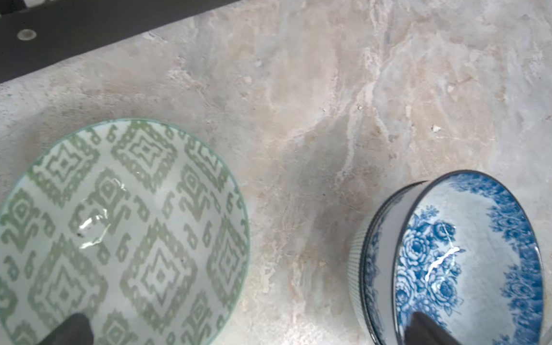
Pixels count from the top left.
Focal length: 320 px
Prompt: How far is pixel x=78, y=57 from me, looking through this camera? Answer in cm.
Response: Looking through the camera, pixel x=78, y=57 is about 20.3 centimetres away.

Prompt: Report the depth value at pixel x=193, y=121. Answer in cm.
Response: Relative to the camera, pixel x=193, y=121 sits at a depth of 22.3 centimetres.

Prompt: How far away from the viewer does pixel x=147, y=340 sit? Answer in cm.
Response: In this image, the depth of pixel x=147, y=340 is roughly 17.1 centimetres.

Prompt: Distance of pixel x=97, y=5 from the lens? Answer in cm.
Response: The camera is separated from pixel x=97, y=5 by 15.2 centimetres.

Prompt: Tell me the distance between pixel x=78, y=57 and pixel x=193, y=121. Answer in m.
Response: The distance separating pixel x=78, y=57 and pixel x=193, y=121 is roughly 0.087 metres.

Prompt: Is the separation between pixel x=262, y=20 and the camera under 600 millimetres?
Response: yes

